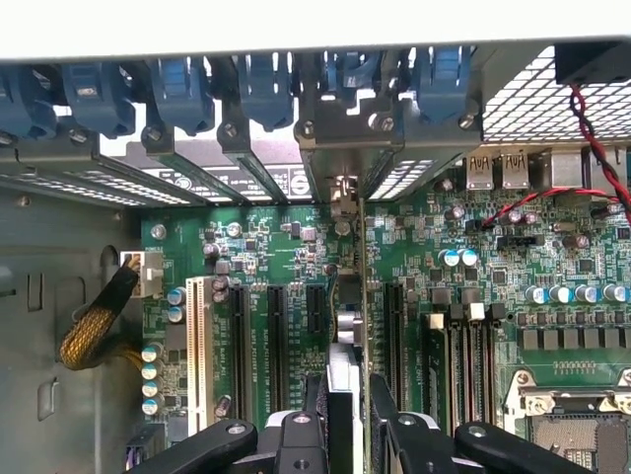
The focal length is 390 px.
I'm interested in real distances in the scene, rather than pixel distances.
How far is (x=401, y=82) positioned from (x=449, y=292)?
0.138 meters

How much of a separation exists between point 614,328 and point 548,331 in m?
0.034

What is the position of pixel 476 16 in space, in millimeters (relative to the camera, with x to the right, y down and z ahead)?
(25, -34, 59)

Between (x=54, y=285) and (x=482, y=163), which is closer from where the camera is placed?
(x=54, y=285)

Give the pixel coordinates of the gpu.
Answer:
(348, 336)

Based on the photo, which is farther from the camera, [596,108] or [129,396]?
[129,396]

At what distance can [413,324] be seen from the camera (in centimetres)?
20.8

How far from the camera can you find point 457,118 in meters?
0.099

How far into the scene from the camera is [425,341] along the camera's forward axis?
206mm

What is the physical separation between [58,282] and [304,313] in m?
0.114

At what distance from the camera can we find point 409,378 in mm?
207

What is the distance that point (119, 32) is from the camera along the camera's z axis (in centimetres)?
6.0

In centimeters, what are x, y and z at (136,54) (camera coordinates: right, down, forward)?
(-2.8, -2.9, 6.1)

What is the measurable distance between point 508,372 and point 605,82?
0.166 m

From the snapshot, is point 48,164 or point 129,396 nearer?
point 48,164

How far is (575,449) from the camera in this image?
20.1cm

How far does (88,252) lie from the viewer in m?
0.179

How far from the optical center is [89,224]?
0.589ft
